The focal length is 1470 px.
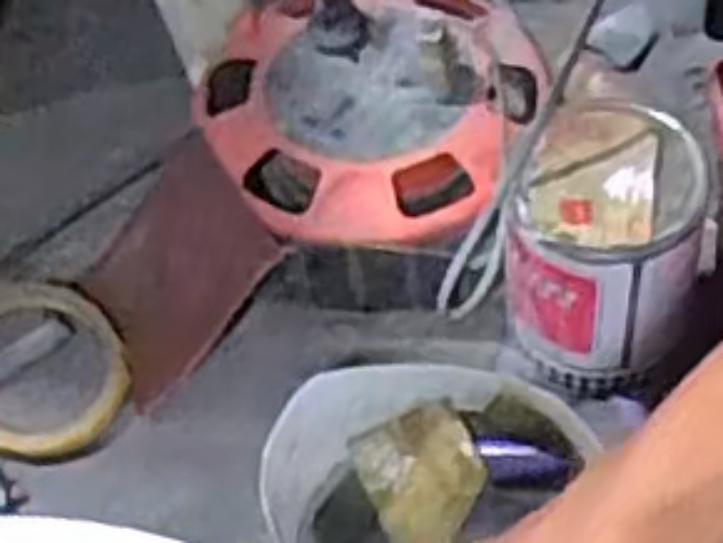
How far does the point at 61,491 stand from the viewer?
0.781m

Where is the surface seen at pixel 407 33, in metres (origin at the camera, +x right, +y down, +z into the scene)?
(0.026, -0.132, 0.833)

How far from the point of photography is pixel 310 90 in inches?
32.61

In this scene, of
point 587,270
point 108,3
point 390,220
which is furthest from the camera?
point 108,3

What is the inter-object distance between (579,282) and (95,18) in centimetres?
34.6

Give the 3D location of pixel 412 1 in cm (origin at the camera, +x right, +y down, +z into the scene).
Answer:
(3.0, -15.5, 86.0)

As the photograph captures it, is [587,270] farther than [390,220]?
No

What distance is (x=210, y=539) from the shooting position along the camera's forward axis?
787 mm

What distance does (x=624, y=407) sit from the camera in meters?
0.788

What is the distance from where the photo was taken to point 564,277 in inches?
28.46

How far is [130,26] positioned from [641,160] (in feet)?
1.108

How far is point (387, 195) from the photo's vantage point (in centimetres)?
79.0

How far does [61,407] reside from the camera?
2.650 ft

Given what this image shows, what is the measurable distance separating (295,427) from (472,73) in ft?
0.778

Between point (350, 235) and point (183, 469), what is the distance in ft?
0.506

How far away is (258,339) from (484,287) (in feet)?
0.422

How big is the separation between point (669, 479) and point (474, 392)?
352 millimetres

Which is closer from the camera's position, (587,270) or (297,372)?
(587,270)

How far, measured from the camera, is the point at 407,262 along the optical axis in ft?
2.581

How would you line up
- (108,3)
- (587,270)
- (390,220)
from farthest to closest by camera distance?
(108,3), (390,220), (587,270)

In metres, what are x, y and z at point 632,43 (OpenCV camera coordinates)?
(0.175, -0.148, 0.952)

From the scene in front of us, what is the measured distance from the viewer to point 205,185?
81.1cm

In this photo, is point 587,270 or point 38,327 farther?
point 38,327
